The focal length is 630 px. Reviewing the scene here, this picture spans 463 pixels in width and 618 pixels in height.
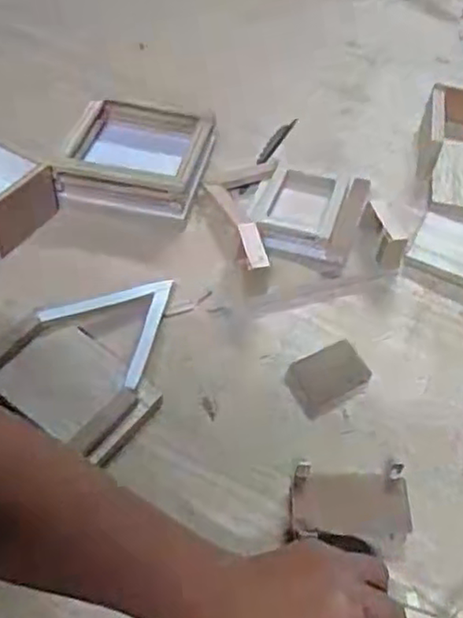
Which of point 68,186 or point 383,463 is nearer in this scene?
point 383,463

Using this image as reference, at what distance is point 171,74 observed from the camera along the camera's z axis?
97.5 cm

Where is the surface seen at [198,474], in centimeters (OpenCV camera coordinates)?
(-2.4, 12.7, 51.6)

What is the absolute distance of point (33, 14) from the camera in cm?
83.2

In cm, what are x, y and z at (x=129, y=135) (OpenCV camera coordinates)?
(-11.3, -19.5, 69.4)

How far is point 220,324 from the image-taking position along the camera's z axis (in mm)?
589

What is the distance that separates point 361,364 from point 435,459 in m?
0.098

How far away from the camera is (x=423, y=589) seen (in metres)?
0.475

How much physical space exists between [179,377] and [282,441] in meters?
0.105

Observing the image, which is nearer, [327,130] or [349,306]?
[349,306]

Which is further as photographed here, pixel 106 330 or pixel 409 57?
pixel 409 57

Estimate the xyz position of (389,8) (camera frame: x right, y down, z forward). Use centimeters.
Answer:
(25.0, -47.8, 93.4)

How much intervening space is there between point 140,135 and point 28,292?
212mm

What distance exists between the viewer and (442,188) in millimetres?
678

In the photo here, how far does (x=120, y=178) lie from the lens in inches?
24.45

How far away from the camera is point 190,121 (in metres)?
0.699

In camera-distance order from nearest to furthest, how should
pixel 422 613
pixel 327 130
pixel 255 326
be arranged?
pixel 422 613
pixel 255 326
pixel 327 130

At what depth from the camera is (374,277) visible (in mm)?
621

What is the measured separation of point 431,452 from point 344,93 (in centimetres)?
49.5

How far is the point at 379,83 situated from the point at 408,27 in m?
0.160

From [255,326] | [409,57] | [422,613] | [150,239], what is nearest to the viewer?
[422,613]

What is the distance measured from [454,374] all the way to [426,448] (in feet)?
0.269

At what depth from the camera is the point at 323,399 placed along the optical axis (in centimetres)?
54.9
